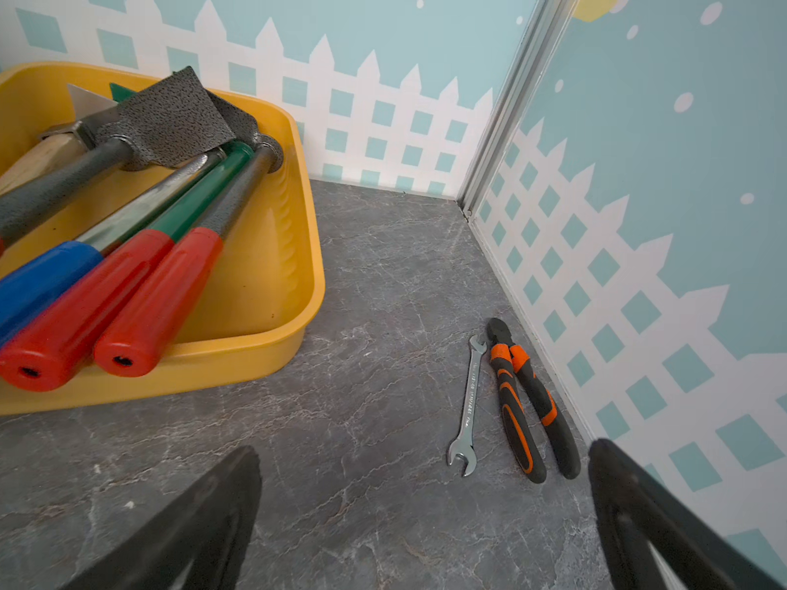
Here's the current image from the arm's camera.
Question: Do I correct left or right to get aligned with the storage box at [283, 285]?
Answer: left

Question: Okay so which is closer to the fingers, the small hoe or the small wrench?
Answer: small wrench

Question: How much distance separates the camera from the storage box, in millimeters? Roughly is fine.
Answer: 321

